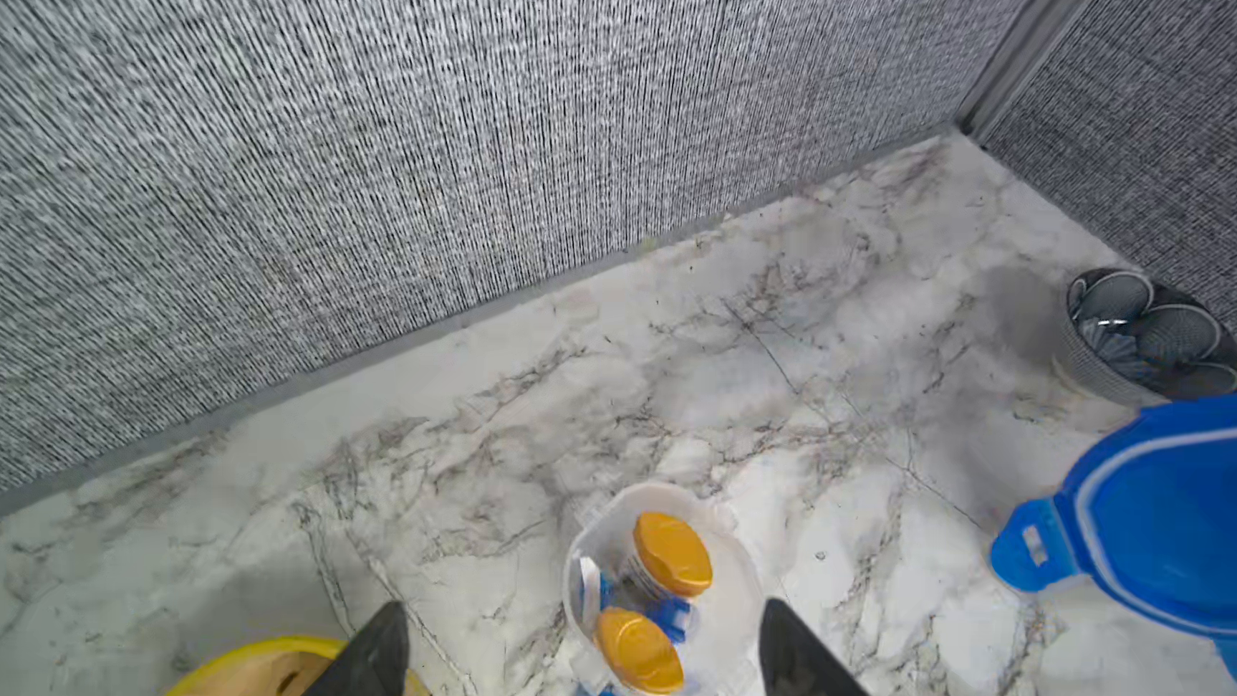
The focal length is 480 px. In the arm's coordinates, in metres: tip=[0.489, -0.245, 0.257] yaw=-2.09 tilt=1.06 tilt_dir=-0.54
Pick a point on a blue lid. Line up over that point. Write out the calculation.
Blue lid: pixel (1141, 522)
Spot straight below the gripper: (562, 672)
Error right in the picture ≈ 0.289 m
Error up in the picture ≈ 0.055 m
Picture right, in the arm's axes = (cos(yaw), sin(yaw)) = (cos(-2.09), sin(-2.09)) = (-0.496, -0.868)
Picture up, in the arm's axes = (-sin(yaw), cos(yaw)) = (0.868, -0.496)
Move = error right × picture right + error up × picture up = 0.289 × (-0.496, -0.868) + 0.055 × (0.868, -0.496) = (-0.096, -0.278) m
Target = tip + move = (0.489, -0.245) + (-0.096, -0.278) = (0.393, -0.523) m
Length of the move = √((-0.096)² + (-0.278)²) = 0.294 m
Already lined up (within 0.02 m)? 0.294 ≥ 0.02, so no
